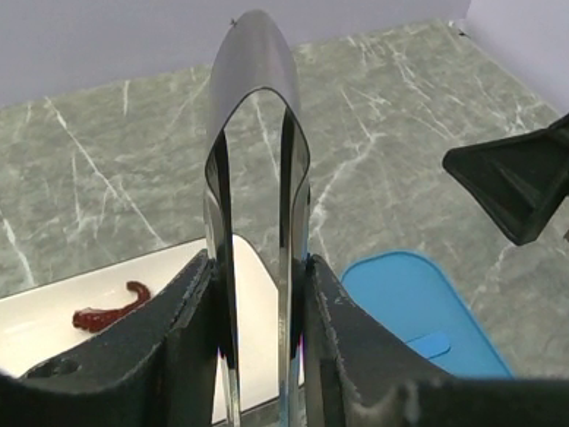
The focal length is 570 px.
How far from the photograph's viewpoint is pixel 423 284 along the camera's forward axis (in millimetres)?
506

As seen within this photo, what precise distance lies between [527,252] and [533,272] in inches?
1.00

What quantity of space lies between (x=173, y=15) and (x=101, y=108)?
5.31 inches

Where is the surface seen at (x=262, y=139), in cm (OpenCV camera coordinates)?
(-2.4, -8.1, 62.6)

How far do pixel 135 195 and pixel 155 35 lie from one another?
0.214 meters

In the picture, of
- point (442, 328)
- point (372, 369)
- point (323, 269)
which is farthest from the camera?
point (442, 328)

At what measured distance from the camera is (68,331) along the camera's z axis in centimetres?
43.6

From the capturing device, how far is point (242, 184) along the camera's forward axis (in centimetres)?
57.7

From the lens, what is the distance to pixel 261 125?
0.643 m

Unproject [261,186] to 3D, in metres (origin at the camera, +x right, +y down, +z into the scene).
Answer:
(-0.023, -0.028, 0.579)

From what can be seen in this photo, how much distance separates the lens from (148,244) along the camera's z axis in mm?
516

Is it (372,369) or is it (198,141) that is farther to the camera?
(198,141)

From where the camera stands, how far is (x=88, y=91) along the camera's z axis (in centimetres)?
65.2

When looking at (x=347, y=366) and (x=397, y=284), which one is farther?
(x=397, y=284)

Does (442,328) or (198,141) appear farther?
(198,141)

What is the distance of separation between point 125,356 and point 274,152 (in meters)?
0.539

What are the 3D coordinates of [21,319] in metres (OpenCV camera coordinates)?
(-0.198, 0.080, 0.433)

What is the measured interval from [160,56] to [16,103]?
16.9 cm

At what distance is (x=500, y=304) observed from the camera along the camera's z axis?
1.673ft

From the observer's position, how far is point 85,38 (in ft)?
2.029

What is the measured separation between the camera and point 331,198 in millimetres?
578

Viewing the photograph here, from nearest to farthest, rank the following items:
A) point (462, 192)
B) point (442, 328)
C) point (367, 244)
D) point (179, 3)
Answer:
1. point (442, 328)
2. point (367, 244)
3. point (462, 192)
4. point (179, 3)

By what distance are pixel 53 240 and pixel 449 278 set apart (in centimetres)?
35.8
